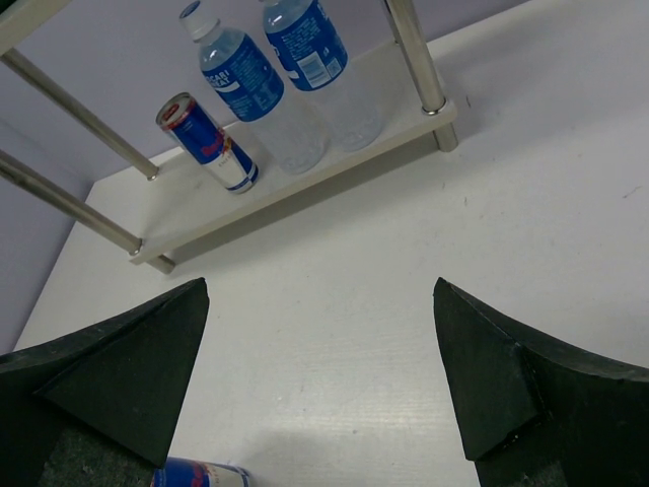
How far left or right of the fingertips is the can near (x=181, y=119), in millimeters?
Left 166 millimeters.
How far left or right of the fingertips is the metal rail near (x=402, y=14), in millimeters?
Right 66 millimeters.
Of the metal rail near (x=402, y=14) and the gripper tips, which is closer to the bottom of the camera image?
The gripper tips.
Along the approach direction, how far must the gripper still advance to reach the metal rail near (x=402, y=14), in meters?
0.31 meters.
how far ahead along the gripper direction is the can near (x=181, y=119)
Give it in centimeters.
30 centimeters.
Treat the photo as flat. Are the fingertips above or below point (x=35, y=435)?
Above.
